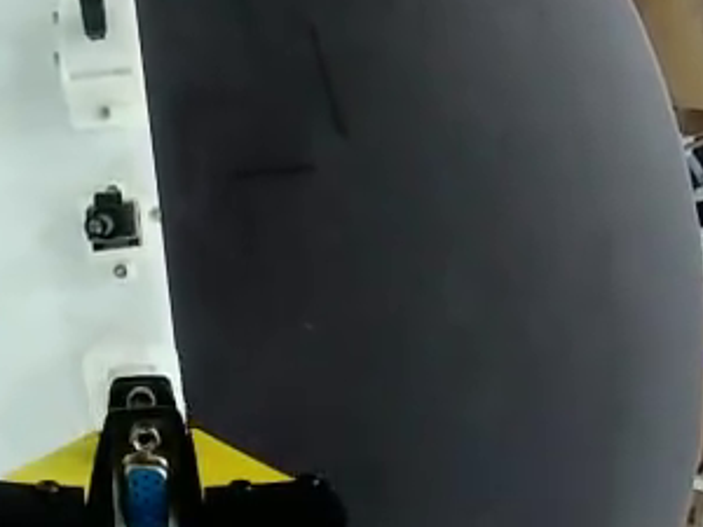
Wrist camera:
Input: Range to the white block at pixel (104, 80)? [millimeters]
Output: Approximately 153 mm
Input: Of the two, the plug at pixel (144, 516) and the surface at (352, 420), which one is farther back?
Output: The surface at (352, 420)
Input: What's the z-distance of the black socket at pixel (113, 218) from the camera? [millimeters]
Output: Approximately 146 mm
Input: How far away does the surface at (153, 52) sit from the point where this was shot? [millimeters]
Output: Approximately 186 mm
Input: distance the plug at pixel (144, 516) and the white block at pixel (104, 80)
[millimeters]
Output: Approximately 145 mm
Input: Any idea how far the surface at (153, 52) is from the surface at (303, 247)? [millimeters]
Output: Approximately 105 mm
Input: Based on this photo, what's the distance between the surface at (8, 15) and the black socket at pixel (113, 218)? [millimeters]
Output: Approximately 111 mm
